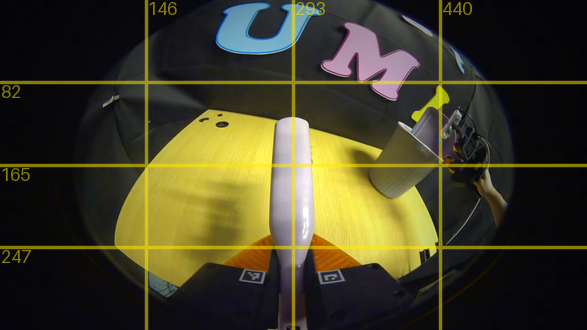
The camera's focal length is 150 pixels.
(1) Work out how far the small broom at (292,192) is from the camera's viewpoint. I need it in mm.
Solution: 110 millimeters
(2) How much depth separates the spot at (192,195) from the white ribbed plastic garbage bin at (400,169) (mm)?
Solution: 96 millimeters
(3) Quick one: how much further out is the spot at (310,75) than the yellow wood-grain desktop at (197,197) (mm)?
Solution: 139 millimeters
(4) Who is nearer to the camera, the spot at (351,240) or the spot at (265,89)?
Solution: the spot at (351,240)
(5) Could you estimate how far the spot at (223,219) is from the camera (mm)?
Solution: 266 millimeters
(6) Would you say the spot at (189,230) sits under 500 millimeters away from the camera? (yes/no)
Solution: yes
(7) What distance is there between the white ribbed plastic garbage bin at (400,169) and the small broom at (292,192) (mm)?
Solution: 431 millimeters
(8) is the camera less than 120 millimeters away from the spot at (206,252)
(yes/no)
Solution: no
